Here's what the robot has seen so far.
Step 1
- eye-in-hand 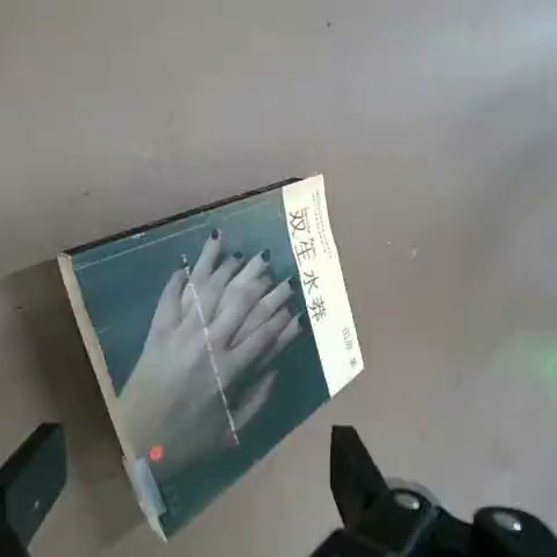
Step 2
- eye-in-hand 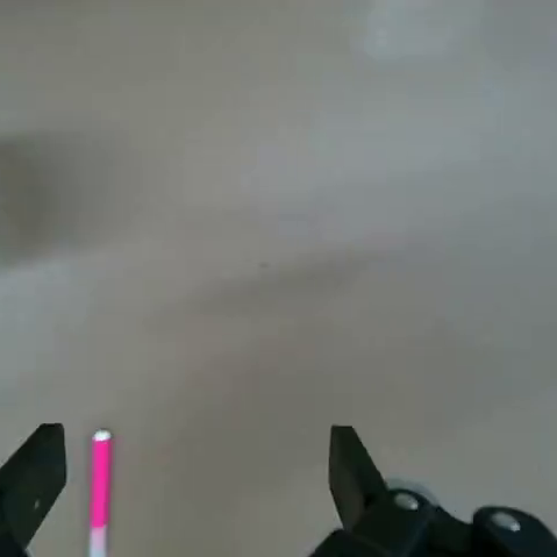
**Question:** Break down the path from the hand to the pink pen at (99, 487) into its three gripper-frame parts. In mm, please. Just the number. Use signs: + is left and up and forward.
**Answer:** 122, -188, 271

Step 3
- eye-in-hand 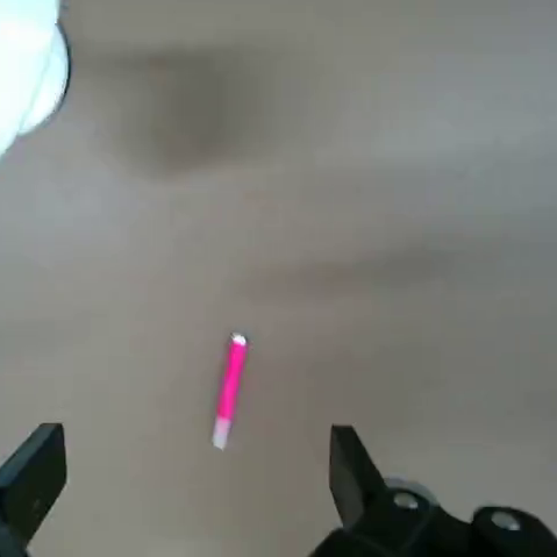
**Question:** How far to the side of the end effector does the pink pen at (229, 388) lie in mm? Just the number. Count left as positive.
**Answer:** -9

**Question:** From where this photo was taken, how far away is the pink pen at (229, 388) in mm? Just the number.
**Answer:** 499

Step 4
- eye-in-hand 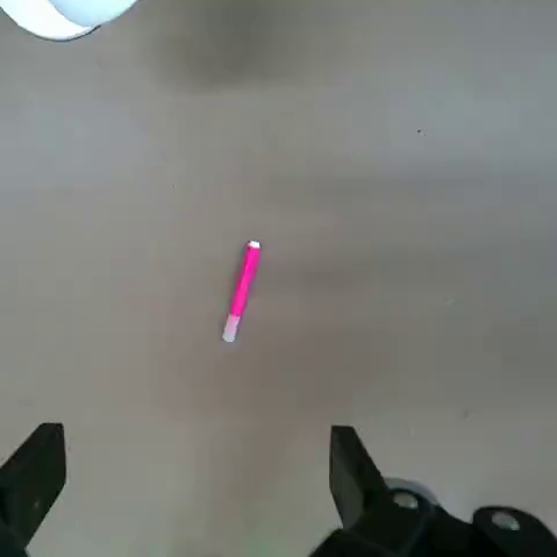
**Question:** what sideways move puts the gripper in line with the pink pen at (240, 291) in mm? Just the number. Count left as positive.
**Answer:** -21

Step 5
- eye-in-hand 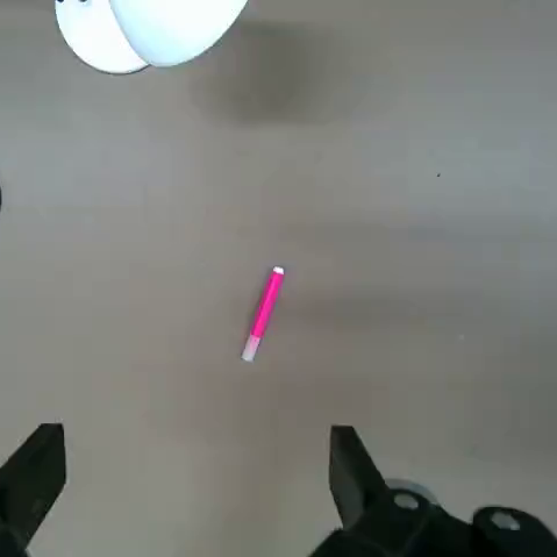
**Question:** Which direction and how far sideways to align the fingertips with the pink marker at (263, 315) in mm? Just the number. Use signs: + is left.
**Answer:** -52

